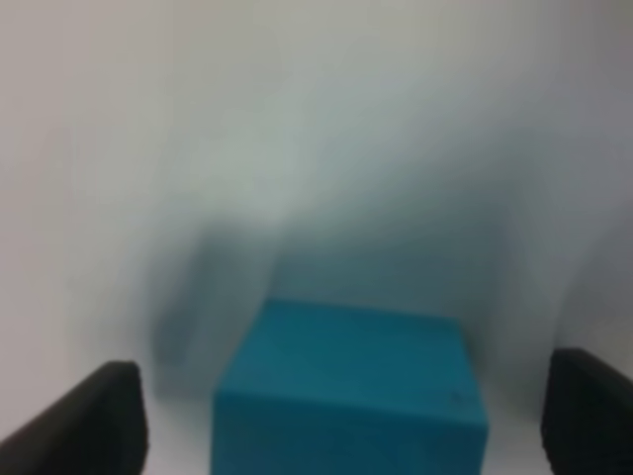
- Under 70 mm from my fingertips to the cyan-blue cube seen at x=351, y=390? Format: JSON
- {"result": true}
